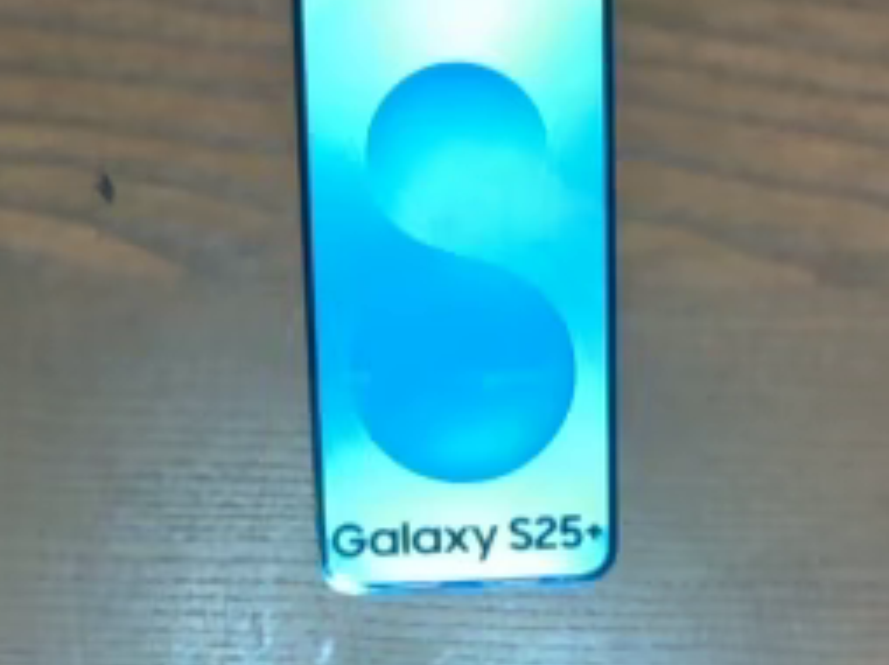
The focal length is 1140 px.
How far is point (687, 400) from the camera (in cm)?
29.4
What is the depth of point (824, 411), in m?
0.30
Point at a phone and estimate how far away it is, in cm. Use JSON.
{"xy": [456, 47], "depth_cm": 26.8}
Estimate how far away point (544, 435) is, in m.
0.28
